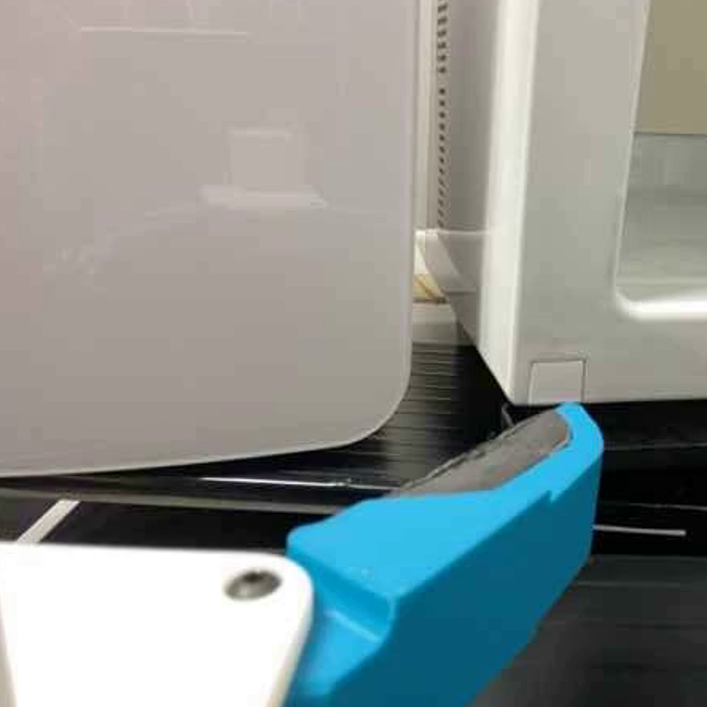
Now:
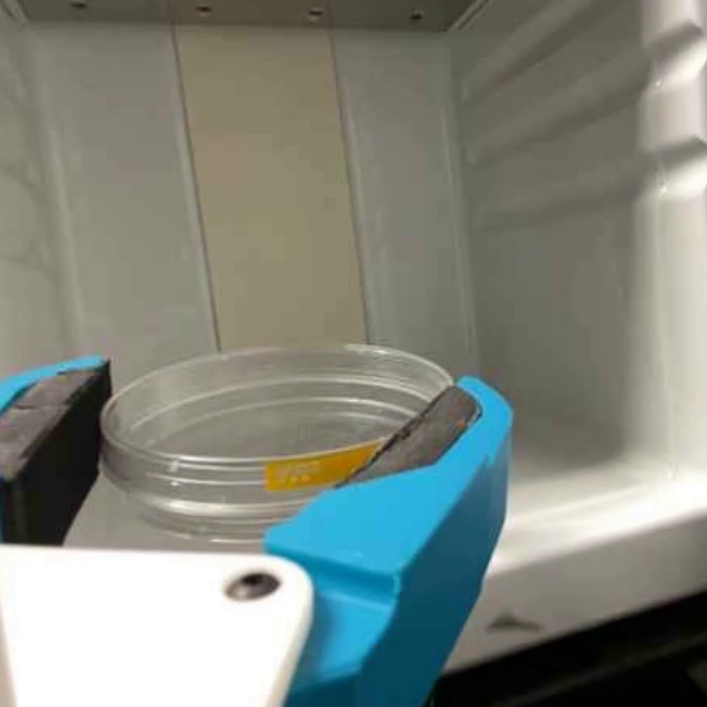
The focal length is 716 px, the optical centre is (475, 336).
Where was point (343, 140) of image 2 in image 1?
out of view
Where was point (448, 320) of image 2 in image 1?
out of view
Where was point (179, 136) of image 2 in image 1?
out of view
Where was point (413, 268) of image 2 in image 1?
out of view
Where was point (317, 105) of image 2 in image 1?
out of view
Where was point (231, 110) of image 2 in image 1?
out of view
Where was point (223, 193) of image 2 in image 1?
out of view
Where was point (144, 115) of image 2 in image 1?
out of view
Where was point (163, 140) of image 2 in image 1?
out of view
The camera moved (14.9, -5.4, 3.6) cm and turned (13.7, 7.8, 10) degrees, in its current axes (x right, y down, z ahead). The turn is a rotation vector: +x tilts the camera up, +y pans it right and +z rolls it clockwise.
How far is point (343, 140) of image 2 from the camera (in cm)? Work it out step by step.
Match in image 1: out of view, so can't triangulate
Depth ≈ 44.0 cm
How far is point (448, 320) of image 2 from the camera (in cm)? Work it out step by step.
Match in image 1: out of view, so can't triangulate
Depth ≈ 46.8 cm
